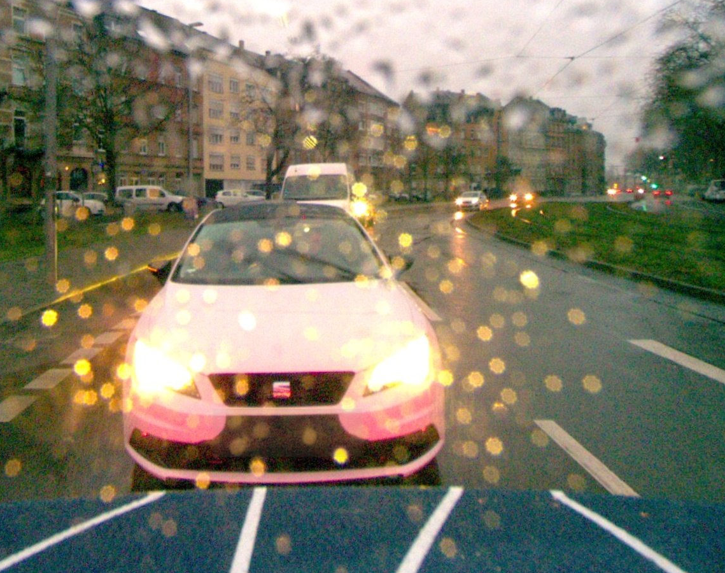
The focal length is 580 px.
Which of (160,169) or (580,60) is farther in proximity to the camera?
(160,169)

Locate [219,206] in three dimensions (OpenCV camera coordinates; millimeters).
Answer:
(-9762, -5330, 37523)

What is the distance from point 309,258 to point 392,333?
1.59m

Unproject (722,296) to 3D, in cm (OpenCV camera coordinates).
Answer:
(460, 3, 874)

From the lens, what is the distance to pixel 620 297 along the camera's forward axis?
30.5 feet

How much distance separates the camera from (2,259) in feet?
41.7

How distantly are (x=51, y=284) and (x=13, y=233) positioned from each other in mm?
12181

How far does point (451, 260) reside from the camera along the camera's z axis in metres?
14.0

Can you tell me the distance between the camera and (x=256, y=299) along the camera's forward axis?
12.5 feet

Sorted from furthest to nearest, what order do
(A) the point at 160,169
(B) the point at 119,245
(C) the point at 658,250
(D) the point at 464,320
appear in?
(A) the point at 160,169
(B) the point at 119,245
(C) the point at 658,250
(D) the point at 464,320

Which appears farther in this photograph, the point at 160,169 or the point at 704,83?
the point at 160,169

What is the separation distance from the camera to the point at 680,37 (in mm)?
45090

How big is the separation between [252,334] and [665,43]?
167 ft

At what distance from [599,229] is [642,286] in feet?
42.3

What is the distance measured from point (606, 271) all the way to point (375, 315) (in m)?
8.36

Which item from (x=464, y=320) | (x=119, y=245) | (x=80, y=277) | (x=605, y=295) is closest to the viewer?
(x=464, y=320)

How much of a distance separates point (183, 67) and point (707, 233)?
45.7 m

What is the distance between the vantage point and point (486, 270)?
40.3 feet

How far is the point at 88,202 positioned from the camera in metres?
28.3

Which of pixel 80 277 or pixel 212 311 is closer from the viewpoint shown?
pixel 212 311

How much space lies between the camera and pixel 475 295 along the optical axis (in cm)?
949

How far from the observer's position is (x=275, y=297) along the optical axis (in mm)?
3897

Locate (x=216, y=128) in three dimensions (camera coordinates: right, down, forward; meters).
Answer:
(-15.29, -16.09, 56.30)
